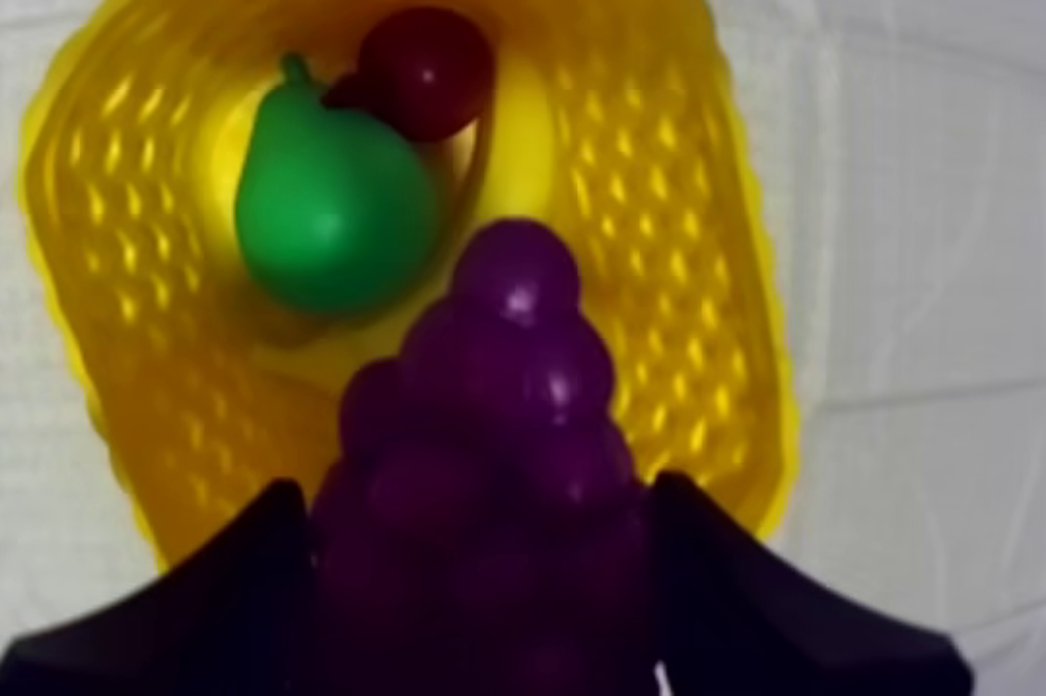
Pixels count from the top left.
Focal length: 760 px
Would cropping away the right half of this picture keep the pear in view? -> yes
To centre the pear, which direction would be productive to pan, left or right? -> left
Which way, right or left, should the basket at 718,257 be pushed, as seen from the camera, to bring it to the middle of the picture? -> left
